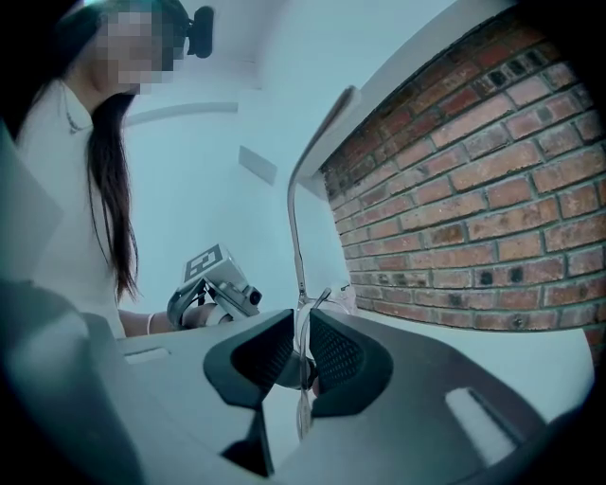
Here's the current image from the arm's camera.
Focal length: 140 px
**Question:** From the camera, how far is the spot at x=222, y=200?
**Answer:** 24.4 in.

**Question:** The spot at x=273, y=229 is how far from the camera?
**Answer:** 26.1 in.

**Question:** what depth is the spot at x=421, y=261 at
**Answer:** 13.5 in.

**Question:** I need the actual distance from the spot at x=273, y=229 to the spot at x=421, y=261, not the on-screen one.
**Answer:** 23.4 in.

**Question:** How far from the camera would you say the spot at x=177, y=176 is?
**Answer:** 21.8 in.

**Question:** How far apart are the spot at x=177, y=176 and the spot at x=416, y=206 in real space, point to point?
**Answer:** 40.0 in.

**Question:** How far does the camera sit from the spot at x=416, y=206?
**Answer:** 13.2 in.

**Question:** Looking at this photo, is the spot at x=367, y=327 farther from the camera than the spot at x=359, y=198? Write 1 for yes and 0 for no.
**Answer:** 0

